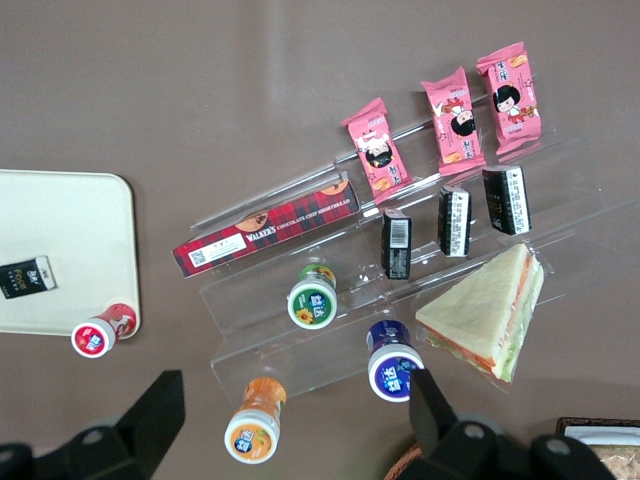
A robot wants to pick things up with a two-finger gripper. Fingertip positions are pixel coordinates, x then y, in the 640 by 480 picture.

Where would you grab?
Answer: [[353, 159], [391, 126]]

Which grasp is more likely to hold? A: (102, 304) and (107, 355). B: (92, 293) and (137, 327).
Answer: A

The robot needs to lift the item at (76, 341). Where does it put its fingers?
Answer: [[87, 310], [120, 349]]

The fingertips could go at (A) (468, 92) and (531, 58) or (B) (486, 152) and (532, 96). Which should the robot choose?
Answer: A

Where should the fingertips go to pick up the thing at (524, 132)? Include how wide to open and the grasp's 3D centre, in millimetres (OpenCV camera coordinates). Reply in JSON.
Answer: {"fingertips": [[472, 118], [536, 82]], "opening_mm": 89, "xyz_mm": [233, -181, 496]}

